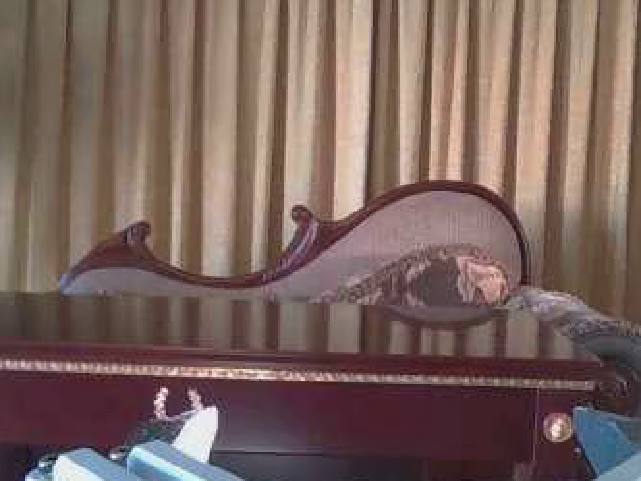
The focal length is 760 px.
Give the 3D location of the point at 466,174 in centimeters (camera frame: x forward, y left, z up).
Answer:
(320.5, -62.5, 28.1)

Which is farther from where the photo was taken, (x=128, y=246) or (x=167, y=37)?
(x=167, y=37)

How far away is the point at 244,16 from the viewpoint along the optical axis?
3.18m

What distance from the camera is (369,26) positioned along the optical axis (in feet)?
10.33

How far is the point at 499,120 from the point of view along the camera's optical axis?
125.95 inches

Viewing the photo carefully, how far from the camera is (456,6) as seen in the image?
317.9 cm

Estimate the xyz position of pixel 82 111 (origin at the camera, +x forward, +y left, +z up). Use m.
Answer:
(3.221, 0.993, 0.543)

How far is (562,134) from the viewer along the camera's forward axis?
3199 mm

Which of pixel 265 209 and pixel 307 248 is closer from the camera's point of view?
pixel 307 248

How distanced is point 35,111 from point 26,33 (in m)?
0.32

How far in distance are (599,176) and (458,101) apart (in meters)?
0.69

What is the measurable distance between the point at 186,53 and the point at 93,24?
40.1 cm

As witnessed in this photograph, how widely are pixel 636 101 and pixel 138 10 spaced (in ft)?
7.07

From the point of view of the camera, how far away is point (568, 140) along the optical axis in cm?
319.3

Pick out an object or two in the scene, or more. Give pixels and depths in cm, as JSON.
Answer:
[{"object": "table", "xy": [174, 360], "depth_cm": 107.8}]

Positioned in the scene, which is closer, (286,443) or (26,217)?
(286,443)

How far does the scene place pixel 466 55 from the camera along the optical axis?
319.4 centimetres

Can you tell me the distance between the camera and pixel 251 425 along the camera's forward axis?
3.532 feet
